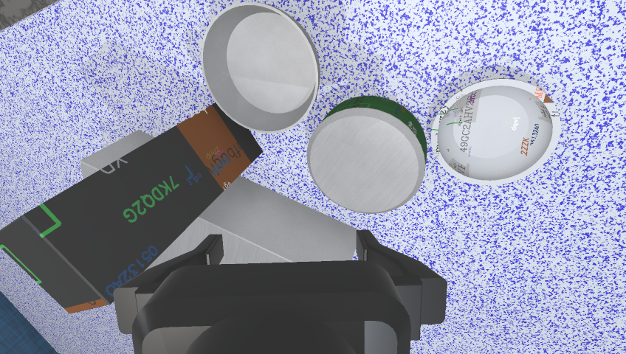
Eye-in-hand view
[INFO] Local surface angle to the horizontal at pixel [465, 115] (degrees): 0°
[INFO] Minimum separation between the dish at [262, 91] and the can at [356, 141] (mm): 11mm
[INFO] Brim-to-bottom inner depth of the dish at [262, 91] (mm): 22mm
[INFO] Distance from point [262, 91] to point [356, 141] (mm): 89mm
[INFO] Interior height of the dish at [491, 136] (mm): 14mm
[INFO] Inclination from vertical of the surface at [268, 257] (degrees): 90°
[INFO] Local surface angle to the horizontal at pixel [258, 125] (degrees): 79°
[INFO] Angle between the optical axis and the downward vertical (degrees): 36°
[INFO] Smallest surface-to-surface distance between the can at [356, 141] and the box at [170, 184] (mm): 54mm
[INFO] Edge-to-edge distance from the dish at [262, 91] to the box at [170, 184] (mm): 9mm
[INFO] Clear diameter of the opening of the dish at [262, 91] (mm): 86mm
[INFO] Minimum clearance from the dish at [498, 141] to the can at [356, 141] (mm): 4mm
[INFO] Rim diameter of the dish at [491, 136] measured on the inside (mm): 66mm
